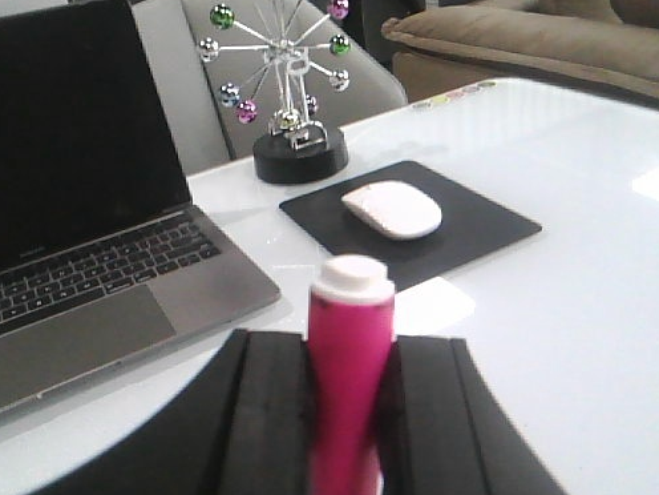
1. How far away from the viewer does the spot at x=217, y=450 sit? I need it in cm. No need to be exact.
8cm
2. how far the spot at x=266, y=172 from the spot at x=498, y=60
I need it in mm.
887mm
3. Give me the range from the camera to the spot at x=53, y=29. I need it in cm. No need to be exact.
57cm
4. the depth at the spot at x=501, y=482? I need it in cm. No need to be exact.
8cm
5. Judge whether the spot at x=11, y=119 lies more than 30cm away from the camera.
yes
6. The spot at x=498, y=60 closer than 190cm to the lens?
yes
